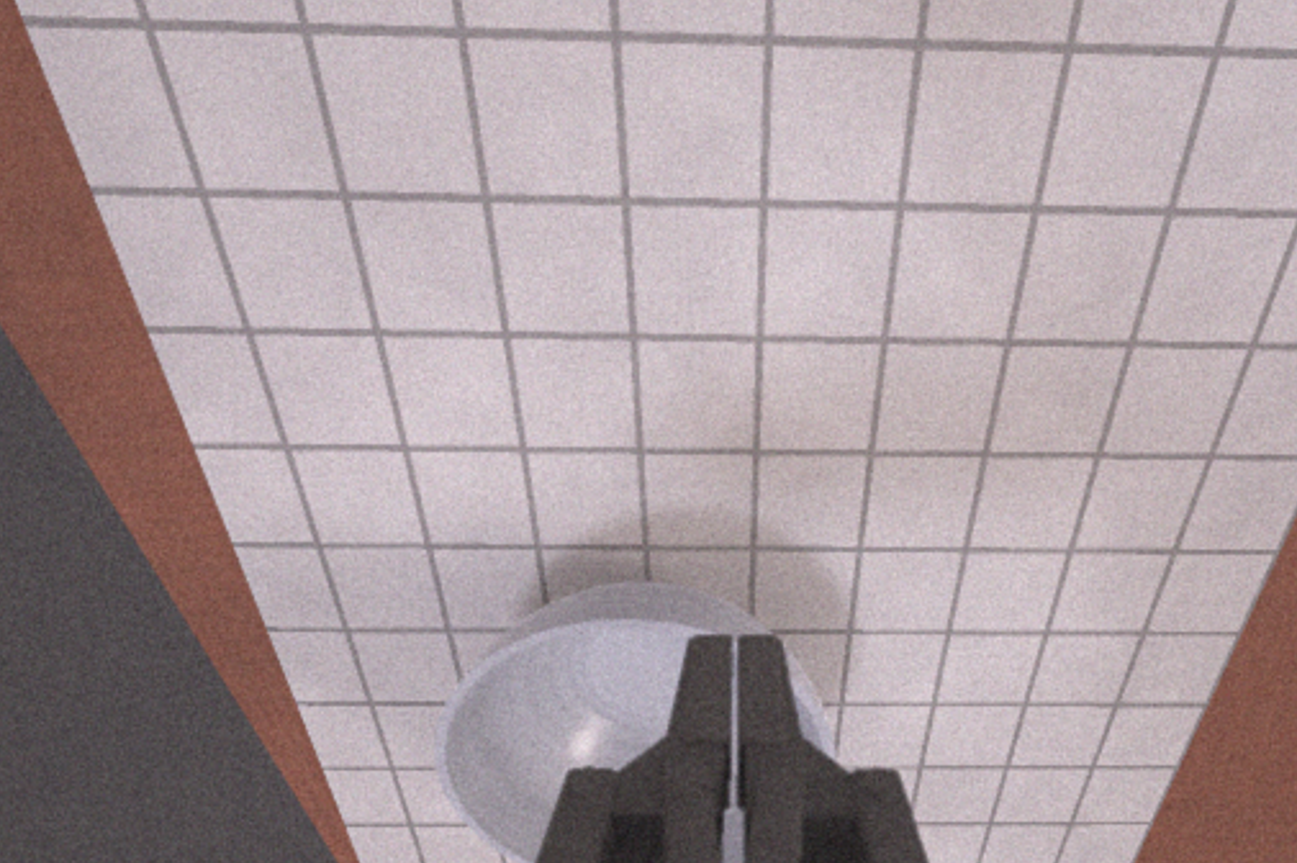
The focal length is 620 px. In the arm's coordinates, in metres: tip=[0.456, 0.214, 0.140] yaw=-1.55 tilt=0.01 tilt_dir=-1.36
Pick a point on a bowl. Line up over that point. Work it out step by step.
Bowl: pixel (586, 707)
Spot straight below the gripper: (734, 493)
Error right in the picture ≈ -0.052 m
Error up in the picture ≈ -0.084 m
Picture right, in the arm's axes = (cos(yaw), sin(yaw)) = (cos(-1.55), sin(-1.55)) = (0.021, -1.000)
Picture up, in the arm's axes = (-sin(yaw), cos(yaw)) = (1.000, 0.021)
Move = error right * picture right + error up * picture up = -0.052 * (0.021, -1.000) + (-0.084) * (1.000, 0.021) = (-0.085, 0.050) m
New position = tip + move = (0.456, 0.214) + (-0.085, 0.050) = (0.371, 0.264) m
Distance to move = sqrt((-0.085)^2 + 0.050^2) = 0.099 m
Lined up already (within 0.02 m)? 0.099 >= 0.02, so no
